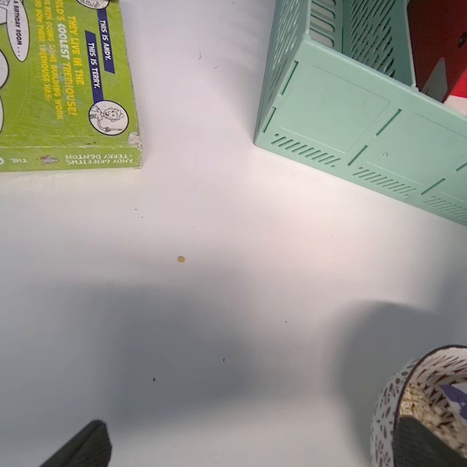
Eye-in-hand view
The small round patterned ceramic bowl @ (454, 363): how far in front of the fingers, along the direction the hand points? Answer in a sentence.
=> Along the gripper's pointing direction, the small round patterned ceramic bowl lies ahead of the fingertips by 7.3 centimetres.
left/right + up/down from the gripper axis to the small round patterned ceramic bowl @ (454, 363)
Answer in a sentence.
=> To center the small round patterned ceramic bowl @ (454, 363) on the tool axis, the gripper moves 12.5 centimetres to the right and 5.1 centimetres down.
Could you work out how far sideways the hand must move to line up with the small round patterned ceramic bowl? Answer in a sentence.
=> The left/right gap between the gripper fingers and the small round patterned ceramic bowl measures 12.5 centimetres to the right.
